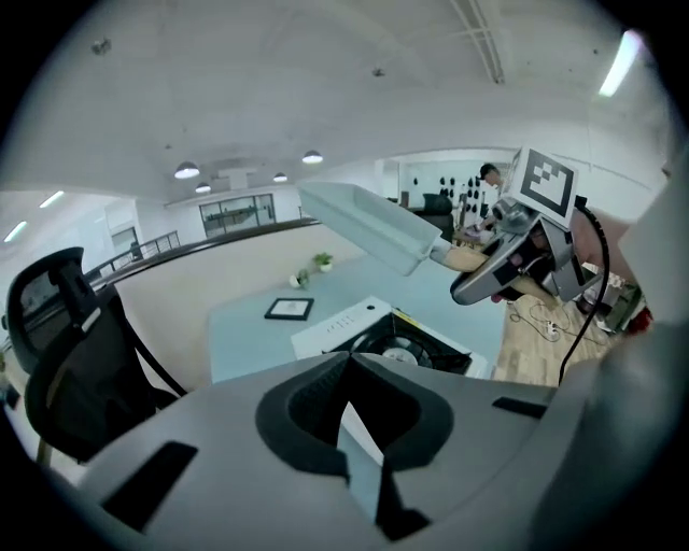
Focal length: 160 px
Tell which is farther away: pixel 413,181 or pixel 360,161.

pixel 413,181

stove visible?

Yes.

Quick one: pixel 346,156 or pixel 408,129, which is farther out from the camera?

pixel 346,156

